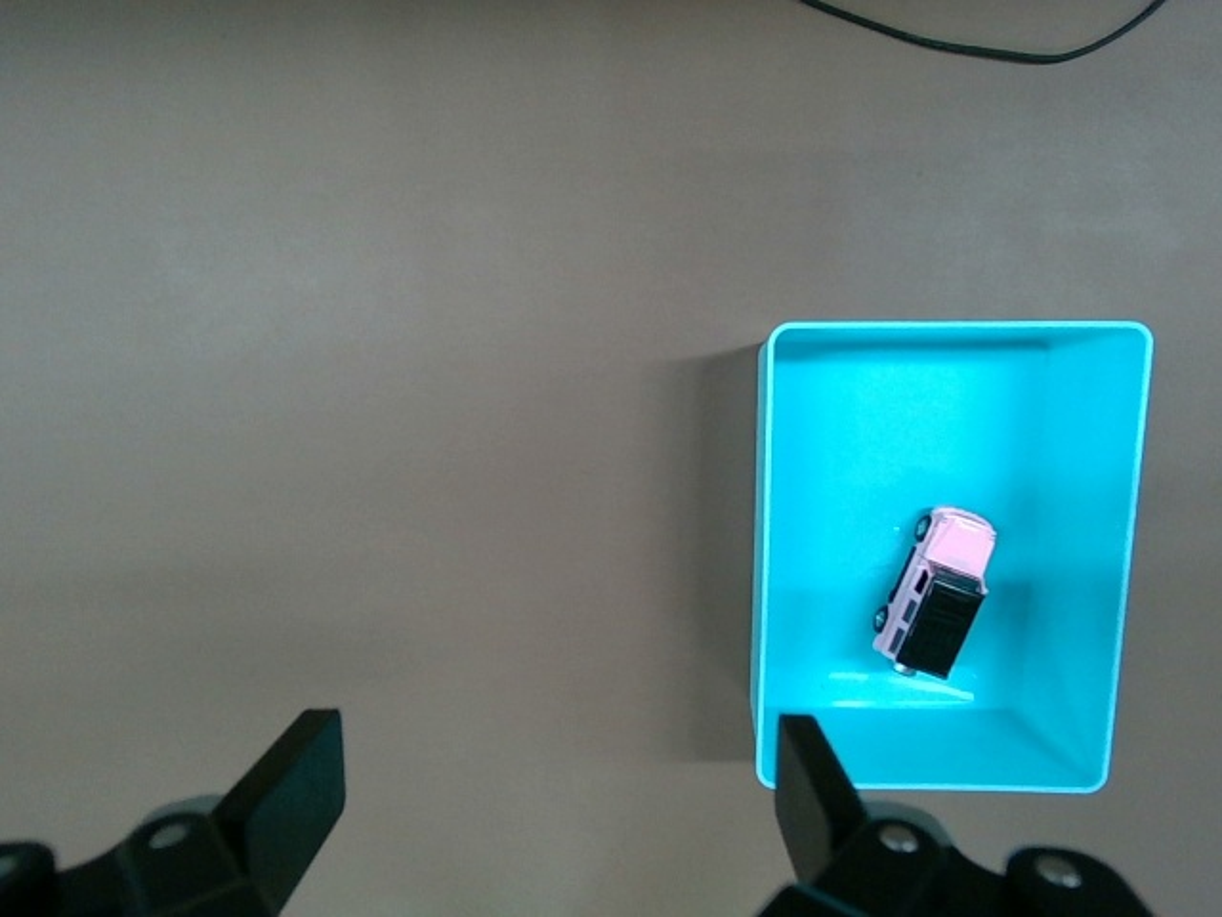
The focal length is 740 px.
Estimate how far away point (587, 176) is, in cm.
54.5
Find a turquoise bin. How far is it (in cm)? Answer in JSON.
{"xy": [1012, 421], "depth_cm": 55.7}
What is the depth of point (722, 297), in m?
0.555
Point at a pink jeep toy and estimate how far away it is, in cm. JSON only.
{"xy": [927, 616], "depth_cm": 53.4}
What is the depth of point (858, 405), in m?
0.561
